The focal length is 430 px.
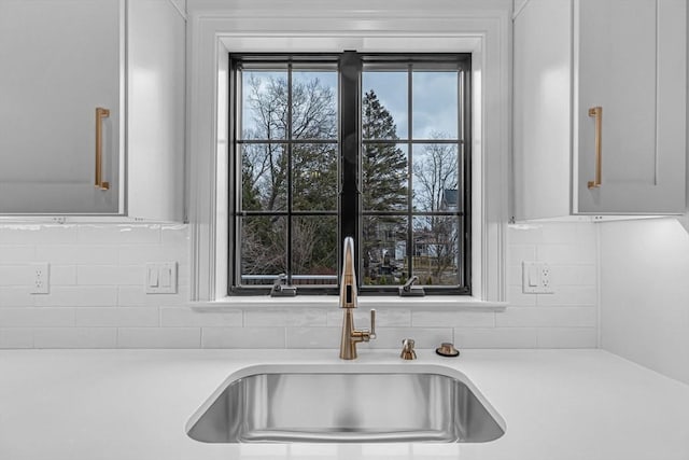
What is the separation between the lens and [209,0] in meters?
1.65

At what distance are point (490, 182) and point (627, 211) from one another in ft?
1.75

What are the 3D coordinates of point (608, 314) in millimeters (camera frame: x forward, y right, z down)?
(1571, 973, 309)

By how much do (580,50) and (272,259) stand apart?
4.31 feet

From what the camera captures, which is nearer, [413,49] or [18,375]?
[18,375]

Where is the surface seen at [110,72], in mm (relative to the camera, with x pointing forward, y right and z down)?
(1201, -659, -442)

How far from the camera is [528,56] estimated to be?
4.85 feet

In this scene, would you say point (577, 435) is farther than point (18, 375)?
No

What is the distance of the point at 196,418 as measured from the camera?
3.48 ft

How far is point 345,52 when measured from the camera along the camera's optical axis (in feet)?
5.92

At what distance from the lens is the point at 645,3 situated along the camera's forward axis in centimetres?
116

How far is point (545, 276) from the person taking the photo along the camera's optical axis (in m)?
1.64

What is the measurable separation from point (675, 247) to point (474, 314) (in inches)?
26.1

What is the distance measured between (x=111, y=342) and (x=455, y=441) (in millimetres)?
1293

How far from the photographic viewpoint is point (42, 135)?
1.20 m

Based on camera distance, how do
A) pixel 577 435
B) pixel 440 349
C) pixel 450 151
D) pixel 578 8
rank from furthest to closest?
pixel 450 151 → pixel 440 349 → pixel 578 8 → pixel 577 435

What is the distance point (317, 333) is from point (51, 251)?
106 cm

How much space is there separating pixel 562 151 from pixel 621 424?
706 millimetres

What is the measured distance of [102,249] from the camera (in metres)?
1.63

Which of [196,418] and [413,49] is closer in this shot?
[196,418]

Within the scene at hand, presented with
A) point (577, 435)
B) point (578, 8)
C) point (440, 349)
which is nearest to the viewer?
point (577, 435)

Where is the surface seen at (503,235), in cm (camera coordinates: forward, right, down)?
(163, 61, 2)

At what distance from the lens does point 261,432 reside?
139cm
